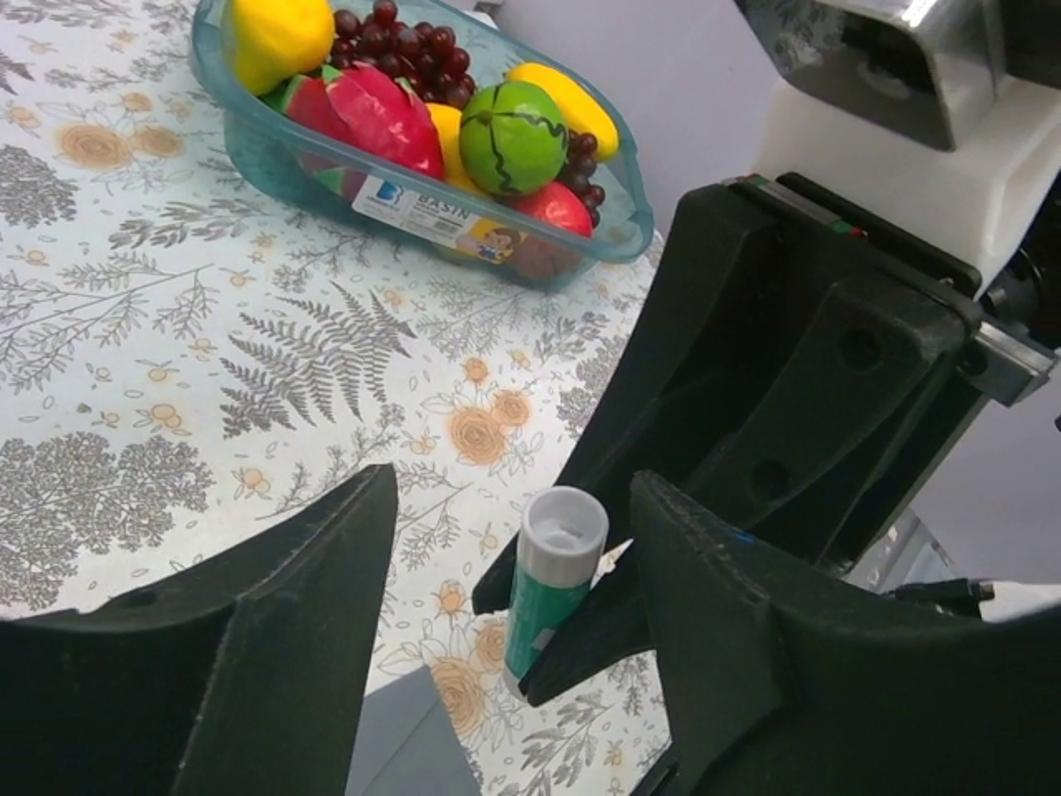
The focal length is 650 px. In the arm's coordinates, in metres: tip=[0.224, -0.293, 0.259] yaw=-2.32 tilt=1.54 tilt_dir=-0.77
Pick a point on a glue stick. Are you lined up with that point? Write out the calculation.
Glue stick: at (566, 521)
Where the gripper would land, going straight down: (266, 699)
Gap right in the image ≈ 0.013 m
Gap up in the image ≈ -0.008 m, ignoring height (the point only appears above the landing spot because of the viewpoint)
Image right, in the arm's axes = (cos(yaw), sin(yaw)) = (cos(-2.32), sin(-2.32)) = (-0.681, -0.732)
Image up, in the arm's axes = (-sin(yaw), cos(yaw)) = (0.732, -0.681)
Move = gap right * image right + gap up * image up = 0.013 * (-0.681, -0.732) + (-0.008) * (0.732, -0.681) = (-0.015, -0.004) m
Goal = tip + move = (0.224, -0.293) + (-0.015, -0.004) = (0.209, -0.297) m
Length of the move = sqrt((-0.015)^2 + (-0.004)^2) = 0.016 m
Lined up (within 0.02 m)? 0.016 < 0.02, so yes
